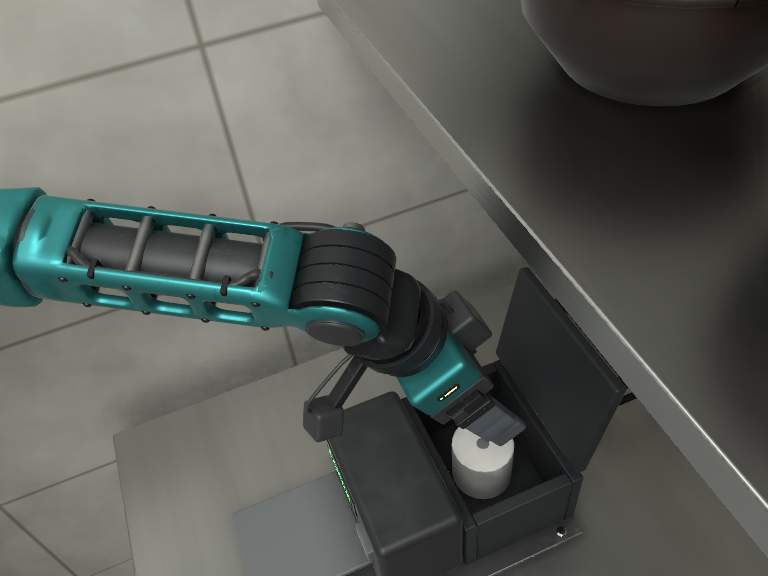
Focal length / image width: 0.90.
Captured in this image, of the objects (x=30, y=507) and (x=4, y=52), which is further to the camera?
(x=30, y=507)

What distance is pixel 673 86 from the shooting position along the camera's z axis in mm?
353

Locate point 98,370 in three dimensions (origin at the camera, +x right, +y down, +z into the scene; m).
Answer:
(-0.318, 0.092, 0.774)

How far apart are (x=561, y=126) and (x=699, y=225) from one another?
0.316 ft

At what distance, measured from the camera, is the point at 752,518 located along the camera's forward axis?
0.235m

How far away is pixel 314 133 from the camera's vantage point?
0.676m

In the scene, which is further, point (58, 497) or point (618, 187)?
point (58, 497)

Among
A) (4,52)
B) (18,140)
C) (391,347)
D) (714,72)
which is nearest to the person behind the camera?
(714,72)

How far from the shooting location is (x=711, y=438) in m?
0.245

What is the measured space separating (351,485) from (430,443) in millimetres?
91

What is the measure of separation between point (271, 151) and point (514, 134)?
1.147 feet

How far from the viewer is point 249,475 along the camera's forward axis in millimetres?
750

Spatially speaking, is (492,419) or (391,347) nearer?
(391,347)

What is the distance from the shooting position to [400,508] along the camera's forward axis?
59.4 centimetres

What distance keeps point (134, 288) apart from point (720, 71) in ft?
1.120

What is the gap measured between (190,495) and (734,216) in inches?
24.16

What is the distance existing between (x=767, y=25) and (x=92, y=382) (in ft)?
2.369

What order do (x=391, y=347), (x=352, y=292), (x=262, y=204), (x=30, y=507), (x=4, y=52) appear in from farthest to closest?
1. (x=30, y=507)
2. (x=262, y=204)
3. (x=4, y=52)
4. (x=391, y=347)
5. (x=352, y=292)

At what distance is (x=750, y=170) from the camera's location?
0.339 metres

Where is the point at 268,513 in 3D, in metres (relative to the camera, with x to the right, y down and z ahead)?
(-0.111, 0.218, 0.669)

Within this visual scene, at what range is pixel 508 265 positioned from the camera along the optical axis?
3.072 ft

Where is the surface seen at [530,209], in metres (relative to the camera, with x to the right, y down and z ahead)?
(0.070, -0.038, 0.333)

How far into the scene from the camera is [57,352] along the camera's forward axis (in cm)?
73.4
